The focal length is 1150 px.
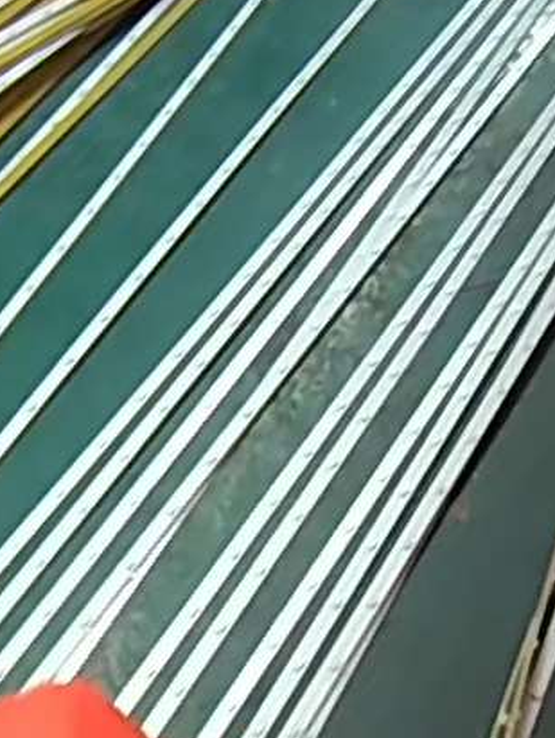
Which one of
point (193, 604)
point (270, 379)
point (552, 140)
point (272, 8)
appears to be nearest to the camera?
point (193, 604)

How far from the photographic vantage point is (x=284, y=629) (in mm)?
390

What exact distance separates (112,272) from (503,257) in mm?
167

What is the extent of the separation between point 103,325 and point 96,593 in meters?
0.119

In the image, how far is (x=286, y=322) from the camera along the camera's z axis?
47.0 centimetres

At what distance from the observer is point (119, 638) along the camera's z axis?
38.1 cm

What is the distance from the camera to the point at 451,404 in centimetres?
44.3

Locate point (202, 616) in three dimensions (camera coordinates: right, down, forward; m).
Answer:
(-0.026, 0.084, 0.392)

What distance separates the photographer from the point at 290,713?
36.8 cm

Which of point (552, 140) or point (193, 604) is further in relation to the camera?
point (552, 140)

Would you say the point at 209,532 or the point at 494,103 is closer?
the point at 209,532

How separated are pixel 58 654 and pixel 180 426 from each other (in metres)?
0.101

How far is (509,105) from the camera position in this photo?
0.549 meters

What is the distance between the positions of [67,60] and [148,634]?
0.307 metres

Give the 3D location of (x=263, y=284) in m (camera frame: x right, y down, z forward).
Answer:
(-0.006, -0.035, 0.476)

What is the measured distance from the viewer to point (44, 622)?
15.14 inches

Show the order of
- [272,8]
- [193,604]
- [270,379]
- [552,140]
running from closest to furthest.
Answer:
[193,604], [270,379], [552,140], [272,8]

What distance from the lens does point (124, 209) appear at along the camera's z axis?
0.507 m

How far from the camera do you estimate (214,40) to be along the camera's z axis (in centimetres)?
58.1

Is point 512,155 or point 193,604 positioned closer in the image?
point 193,604

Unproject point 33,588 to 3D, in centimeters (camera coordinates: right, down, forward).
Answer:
(-8.3, 7.5, 39.3)

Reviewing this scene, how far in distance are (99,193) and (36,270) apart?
53mm

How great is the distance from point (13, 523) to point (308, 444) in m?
0.112
